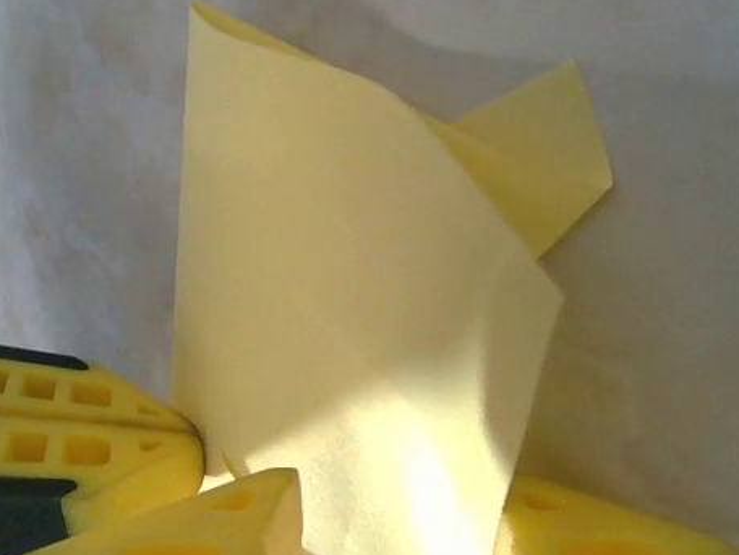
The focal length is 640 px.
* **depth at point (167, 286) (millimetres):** 162
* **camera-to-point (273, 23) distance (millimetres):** 117
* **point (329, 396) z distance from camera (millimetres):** 118
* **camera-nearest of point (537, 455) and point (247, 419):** point (537, 455)
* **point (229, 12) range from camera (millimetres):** 125
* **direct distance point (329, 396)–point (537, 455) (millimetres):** 40
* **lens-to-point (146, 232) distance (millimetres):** 164
